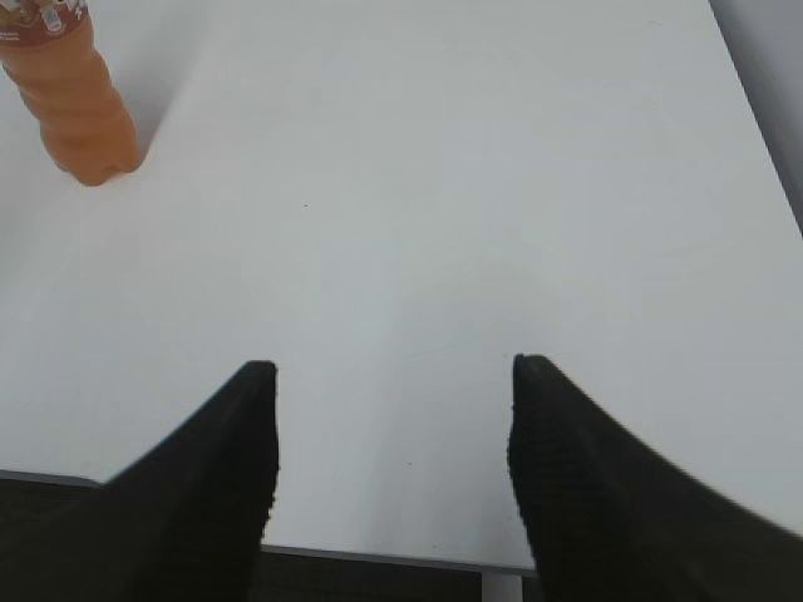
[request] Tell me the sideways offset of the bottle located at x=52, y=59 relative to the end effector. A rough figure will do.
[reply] Looks like 20 centimetres left.
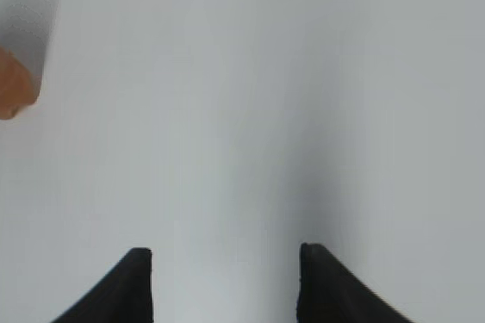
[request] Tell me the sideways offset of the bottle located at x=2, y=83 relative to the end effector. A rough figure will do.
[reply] Looks like 19 centimetres left.
